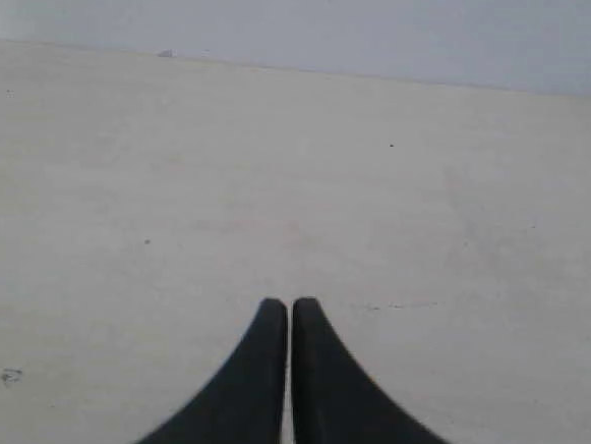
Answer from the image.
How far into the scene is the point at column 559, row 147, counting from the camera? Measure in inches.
20.6
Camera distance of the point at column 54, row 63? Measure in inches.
23.3
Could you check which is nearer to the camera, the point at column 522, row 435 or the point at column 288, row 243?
point at column 522, row 435
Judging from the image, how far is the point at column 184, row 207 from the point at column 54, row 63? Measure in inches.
12.9
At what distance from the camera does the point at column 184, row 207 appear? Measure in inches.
15.6
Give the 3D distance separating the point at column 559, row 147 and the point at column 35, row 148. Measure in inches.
20.2
